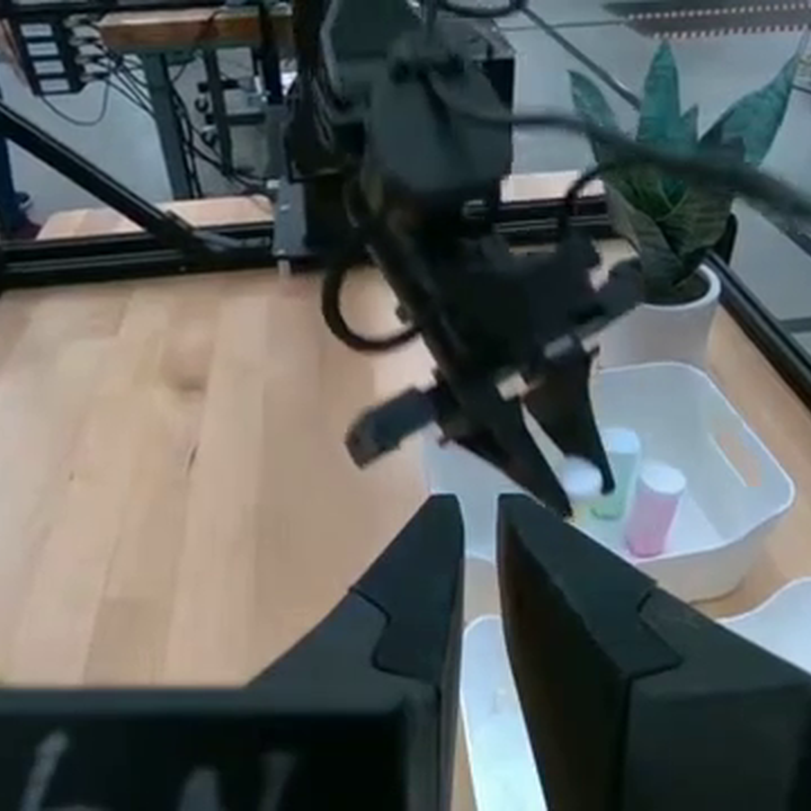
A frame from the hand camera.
Q: depth from camera for the pink bottle located at (656,508)
Give it in cm.
A: 43 cm
Q: Compared with the jaws, is the pink bottle located at (656,508) on the left or the right?
A: right
